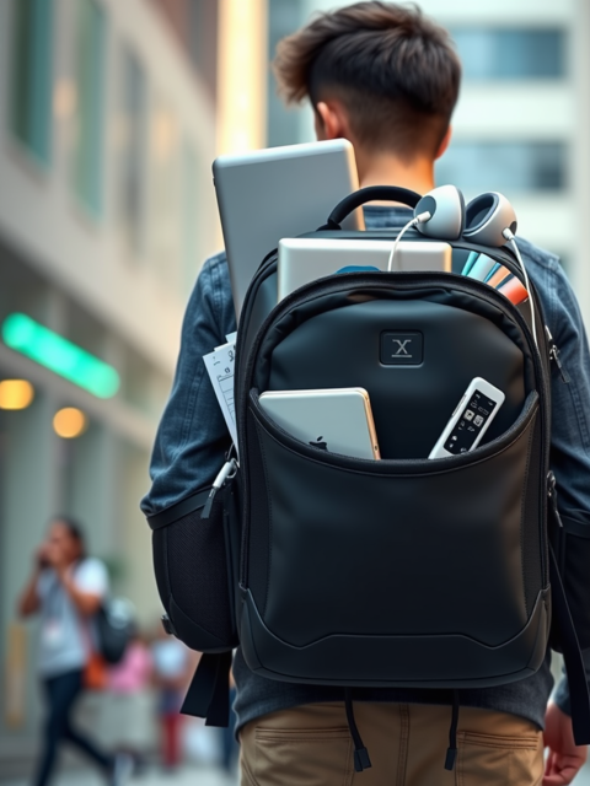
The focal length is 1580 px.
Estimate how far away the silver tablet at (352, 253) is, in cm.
220.1
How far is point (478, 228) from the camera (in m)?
2.27
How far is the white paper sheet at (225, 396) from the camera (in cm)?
237.5
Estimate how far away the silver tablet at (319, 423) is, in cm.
209.8
